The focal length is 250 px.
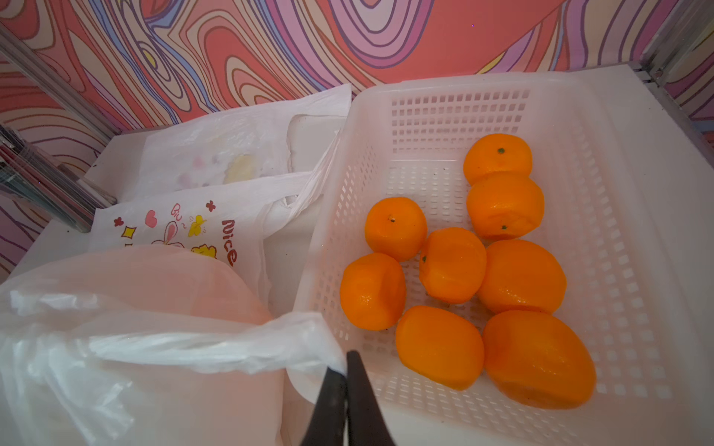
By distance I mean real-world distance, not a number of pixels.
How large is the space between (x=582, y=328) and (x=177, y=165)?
65.9 centimetres

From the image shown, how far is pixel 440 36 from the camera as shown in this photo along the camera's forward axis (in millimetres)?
446

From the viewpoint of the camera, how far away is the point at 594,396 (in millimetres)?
185

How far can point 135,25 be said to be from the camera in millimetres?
489

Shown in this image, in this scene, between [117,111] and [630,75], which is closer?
[630,75]

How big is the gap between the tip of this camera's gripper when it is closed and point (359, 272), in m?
0.158

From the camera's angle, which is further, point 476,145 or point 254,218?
point 254,218

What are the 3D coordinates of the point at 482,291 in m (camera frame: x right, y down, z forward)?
(0.136, 0.063, 0.246)

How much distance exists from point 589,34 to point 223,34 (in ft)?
2.130

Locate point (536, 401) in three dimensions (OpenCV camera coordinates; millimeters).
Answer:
(147, 128, 191)

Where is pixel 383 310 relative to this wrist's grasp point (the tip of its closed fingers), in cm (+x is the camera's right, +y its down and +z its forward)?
(3.7, 2.9, 14.7)

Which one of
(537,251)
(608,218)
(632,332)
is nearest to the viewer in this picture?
(632,332)

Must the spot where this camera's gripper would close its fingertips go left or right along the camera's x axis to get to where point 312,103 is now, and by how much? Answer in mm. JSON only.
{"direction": "left", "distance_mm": 64}

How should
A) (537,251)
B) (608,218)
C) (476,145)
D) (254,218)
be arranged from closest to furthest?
(608,218) → (537,251) → (476,145) → (254,218)

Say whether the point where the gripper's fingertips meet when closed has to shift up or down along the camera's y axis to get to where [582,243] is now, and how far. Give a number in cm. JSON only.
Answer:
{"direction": "up", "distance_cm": 3.3}

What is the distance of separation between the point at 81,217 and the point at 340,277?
1.756 feet

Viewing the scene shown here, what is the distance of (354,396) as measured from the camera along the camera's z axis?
7.0 centimetres

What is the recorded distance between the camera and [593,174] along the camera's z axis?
0.233 meters

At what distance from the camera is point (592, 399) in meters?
0.184

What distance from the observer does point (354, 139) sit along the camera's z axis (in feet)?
1.056

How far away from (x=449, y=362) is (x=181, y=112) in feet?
2.507

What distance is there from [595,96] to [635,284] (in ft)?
0.635

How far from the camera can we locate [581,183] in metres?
0.243

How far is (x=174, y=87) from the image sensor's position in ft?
1.918

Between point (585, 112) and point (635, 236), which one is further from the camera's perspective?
point (585, 112)

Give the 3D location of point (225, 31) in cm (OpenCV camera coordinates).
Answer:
(-23.1, -34.5, 48.3)

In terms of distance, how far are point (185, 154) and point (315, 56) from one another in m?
0.327
